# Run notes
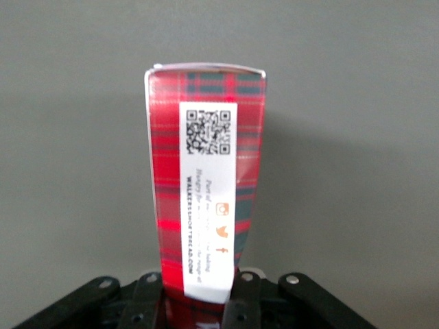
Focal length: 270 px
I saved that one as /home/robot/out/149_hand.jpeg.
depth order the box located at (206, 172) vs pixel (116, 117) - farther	Pixel (116, 117)
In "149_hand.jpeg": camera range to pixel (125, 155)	30.8 centimetres
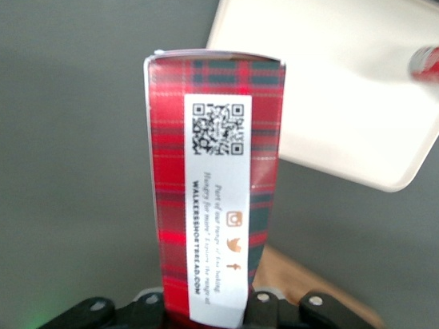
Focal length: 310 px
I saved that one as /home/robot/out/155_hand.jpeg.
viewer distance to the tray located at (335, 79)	44.5 centimetres
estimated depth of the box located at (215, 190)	9.7 centimetres
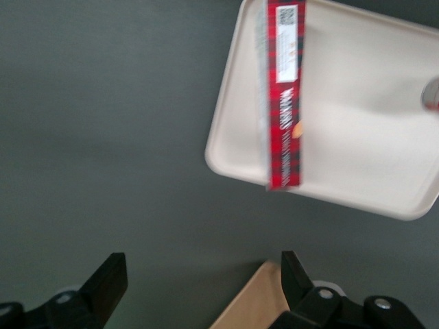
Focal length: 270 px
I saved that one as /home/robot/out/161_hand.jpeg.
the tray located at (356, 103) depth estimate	38.7 centimetres
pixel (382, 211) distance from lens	44.8 centimetres
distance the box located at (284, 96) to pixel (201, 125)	15.5 centimetres
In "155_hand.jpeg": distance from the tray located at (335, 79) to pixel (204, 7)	20.9 centimetres
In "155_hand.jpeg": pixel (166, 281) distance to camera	10.7 centimetres
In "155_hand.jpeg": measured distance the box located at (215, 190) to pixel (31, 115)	45.8 centimetres
